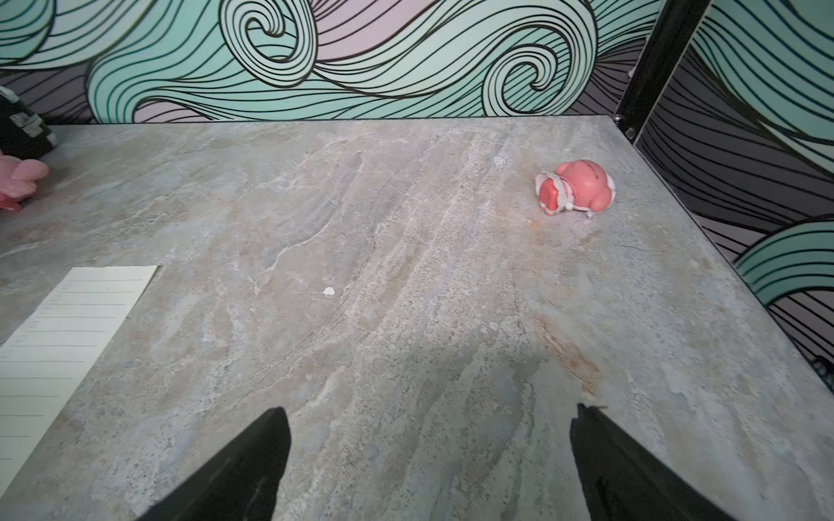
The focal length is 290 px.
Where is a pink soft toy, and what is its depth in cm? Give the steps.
Pixel: (580, 185)
Opposite edges: (535, 187), (614, 186)
Size in pixels = sqrt((614 - 535)^2 + (187 - 186)^2) = 79 px
Physical size ≈ 7.3 cm
Distance from the camera = focal length * physical size / size in pixels = 290 * 7.3 / 79 = 26.8 cm
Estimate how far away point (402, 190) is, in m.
0.294
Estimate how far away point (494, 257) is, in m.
0.242
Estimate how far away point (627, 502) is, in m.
0.073
